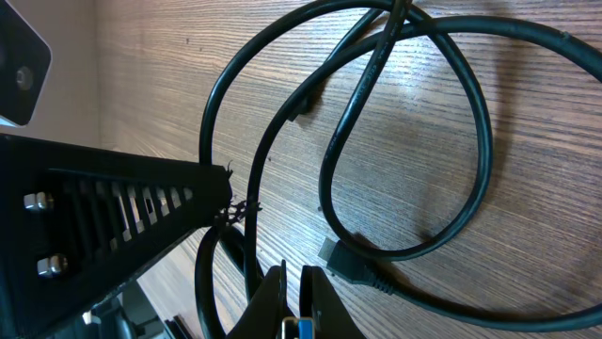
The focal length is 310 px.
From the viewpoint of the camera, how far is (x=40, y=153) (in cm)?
9.5

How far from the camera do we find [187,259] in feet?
1.300

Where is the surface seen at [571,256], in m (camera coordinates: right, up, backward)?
(0.110, -0.035, -0.122)

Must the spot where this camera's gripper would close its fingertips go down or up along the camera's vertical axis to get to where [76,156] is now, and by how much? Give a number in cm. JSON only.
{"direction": "up", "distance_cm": 3.9}

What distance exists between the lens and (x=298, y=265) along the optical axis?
9.43 inches

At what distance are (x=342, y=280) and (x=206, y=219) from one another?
12.6 centimetres

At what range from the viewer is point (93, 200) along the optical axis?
104 mm

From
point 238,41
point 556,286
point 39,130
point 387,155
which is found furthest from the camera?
point 39,130

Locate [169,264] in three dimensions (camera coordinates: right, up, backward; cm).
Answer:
(-18.8, -14.0, -44.6)

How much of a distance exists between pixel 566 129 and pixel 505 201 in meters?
0.037

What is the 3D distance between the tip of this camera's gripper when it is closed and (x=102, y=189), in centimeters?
7.4

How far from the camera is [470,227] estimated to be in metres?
0.147

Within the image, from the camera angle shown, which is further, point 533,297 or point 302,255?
point 302,255

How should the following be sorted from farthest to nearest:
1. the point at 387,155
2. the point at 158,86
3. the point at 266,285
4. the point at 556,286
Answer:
1. the point at 158,86
2. the point at 387,155
3. the point at 556,286
4. the point at 266,285

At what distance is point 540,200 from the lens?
127 mm

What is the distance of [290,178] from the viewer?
0.236 metres

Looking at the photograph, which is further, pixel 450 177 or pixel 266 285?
pixel 450 177

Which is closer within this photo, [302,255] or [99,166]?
[99,166]

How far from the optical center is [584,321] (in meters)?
0.118

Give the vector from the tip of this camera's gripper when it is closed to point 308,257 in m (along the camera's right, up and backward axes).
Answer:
(0.009, -0.032, -0.135)

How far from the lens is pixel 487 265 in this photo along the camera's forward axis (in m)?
0.144

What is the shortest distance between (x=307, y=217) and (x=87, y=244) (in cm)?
14.9

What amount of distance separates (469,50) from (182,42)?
300 millimetres

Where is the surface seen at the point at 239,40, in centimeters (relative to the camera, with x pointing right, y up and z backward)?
(-5.0, 11.1, -26.2)

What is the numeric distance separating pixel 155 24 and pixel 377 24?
0.328 m

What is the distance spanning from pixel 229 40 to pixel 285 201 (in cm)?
15.4

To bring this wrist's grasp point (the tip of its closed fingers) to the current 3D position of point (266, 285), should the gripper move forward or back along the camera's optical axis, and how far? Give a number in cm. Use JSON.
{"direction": "back", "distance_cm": 1.8}
